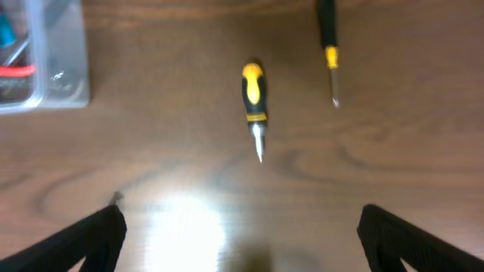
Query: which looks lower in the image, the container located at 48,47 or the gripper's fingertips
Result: the gripper's fingertips
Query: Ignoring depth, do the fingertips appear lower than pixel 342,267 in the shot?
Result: no
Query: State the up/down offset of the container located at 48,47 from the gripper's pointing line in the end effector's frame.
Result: 50 millimetres up
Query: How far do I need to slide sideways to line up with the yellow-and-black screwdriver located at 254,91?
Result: 16 millimetres to the right
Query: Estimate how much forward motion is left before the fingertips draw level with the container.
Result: 175 millimetres
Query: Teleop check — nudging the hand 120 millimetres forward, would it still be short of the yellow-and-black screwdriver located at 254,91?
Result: yes
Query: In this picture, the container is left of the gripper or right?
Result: left
